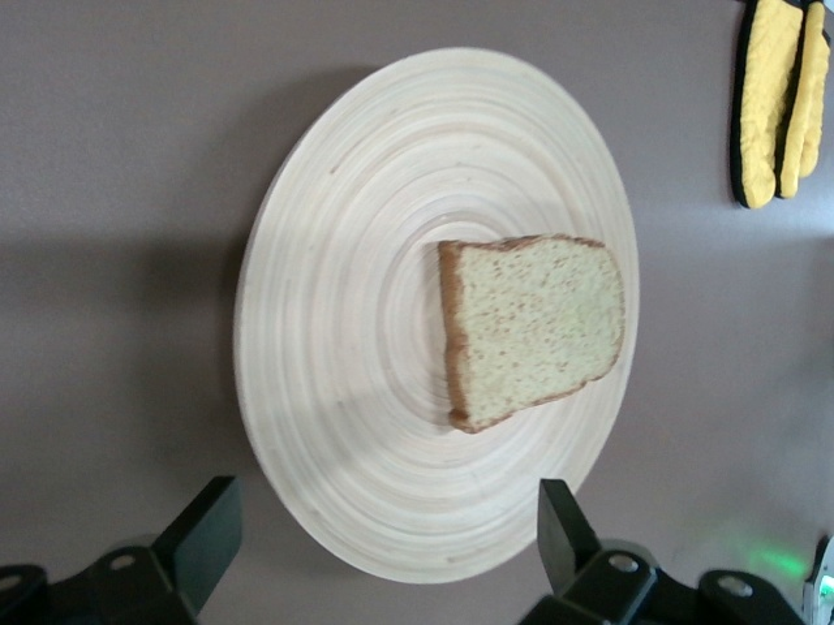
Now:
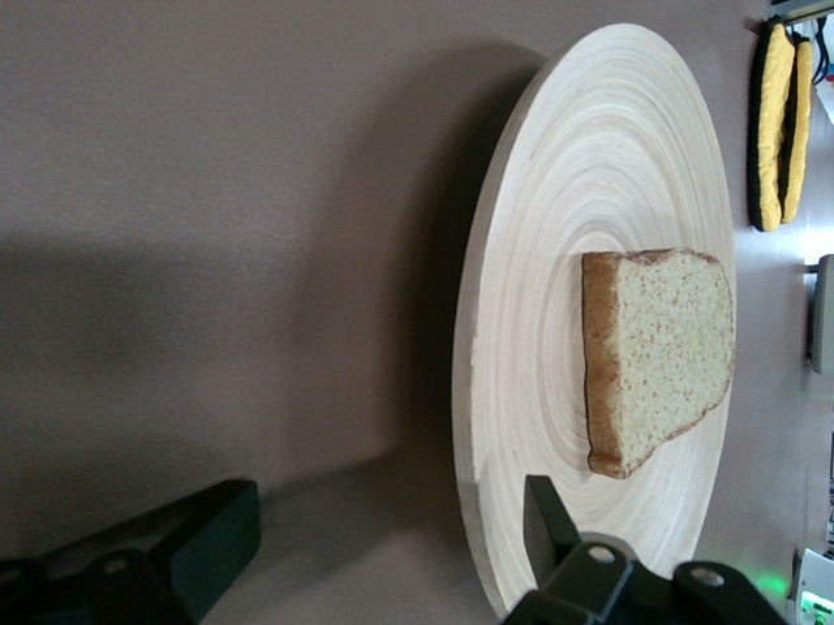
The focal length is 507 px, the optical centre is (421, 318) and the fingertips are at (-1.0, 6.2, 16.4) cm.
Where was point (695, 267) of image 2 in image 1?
[571, 251]
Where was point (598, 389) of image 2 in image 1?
[452, 358]
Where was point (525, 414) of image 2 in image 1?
[358, 375]
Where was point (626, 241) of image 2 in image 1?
[500, 228]
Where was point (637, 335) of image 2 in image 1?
[491, 312]
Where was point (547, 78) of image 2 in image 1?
[332, 107]
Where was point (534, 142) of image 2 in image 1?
[334, 157]
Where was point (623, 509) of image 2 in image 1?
[492, 461]
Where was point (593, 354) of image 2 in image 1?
[449, 328]
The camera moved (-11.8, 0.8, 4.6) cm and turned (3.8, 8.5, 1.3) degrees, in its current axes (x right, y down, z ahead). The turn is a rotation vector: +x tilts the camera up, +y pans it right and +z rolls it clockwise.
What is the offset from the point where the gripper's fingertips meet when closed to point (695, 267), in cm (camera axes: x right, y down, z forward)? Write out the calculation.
Match in image 1: (571, 251)
Lens distortion: small
Corrected for the turn = (571, 251) rotated by (-3.8, -8.5, -1.3) degrees = (490, 284)
Parallax in x = 490 - 695 = -205 px
Pixels from centre = 490 - 421 = 69 px
Depth = (focal length * move right - pixels from centre * move ahead) / parallax = (507 * (-11.8) - 69 * 4.6) / (-205) = (-5982.6 - 317.4) / (-205) = -6300 / (-205) = 30.7 cm
Right of the camera: about 16.8 cm
Down from the camera: about -3.1 cm
From the fingertips = (right, down, depth) - fingertips = (16.8, -3.1, 30.7) - (-1.0, 6.2, 16.4) = (17.8, -9.3, 14.3) cm
Between the fingers? no
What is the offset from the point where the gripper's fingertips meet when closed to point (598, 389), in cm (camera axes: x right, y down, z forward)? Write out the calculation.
Match in image 1: (452, 358)
Lens distortion: small
Corrected for the turn = (452, 358) rotated by (-3.8, -8.5, -1.3) degrees = (378, 392)
Parallax in x = 378 - 598 = -220 px
Pixels from centre = 378 - 421 = -43 px
Depth = (focal length * move right - pixels from centre * move ahead) / parallax = (507 * (-11.8) - (-43) * 4.6) / (-220) = (-5982.6 - (-197.8)) / (-220) = -5784.8 / (-220) = 26.3 cm
Right of the camera: about 9.3 cm
Down from the camera: about 3.8 cm
From the fingertips = (right, down, depth) - fingertips = (9.3, 3.8, 26.3) - (-1.0, 6.2, 16.4) = (10.3, -2.4, 9.9) cm
Between the fingers? no
